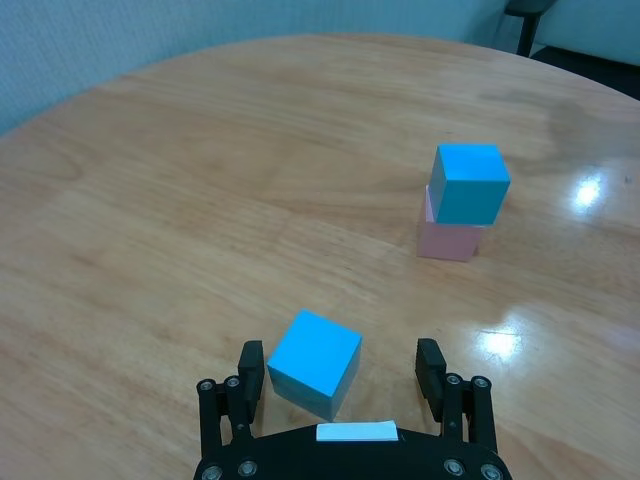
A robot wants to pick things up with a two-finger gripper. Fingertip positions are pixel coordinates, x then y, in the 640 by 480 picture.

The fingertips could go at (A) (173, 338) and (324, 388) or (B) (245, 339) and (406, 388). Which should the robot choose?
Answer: B

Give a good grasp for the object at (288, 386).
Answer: [[268, 348], [370, 400]]

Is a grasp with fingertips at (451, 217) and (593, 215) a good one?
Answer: No

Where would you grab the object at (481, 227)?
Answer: [[408, 204], [508, 210]]

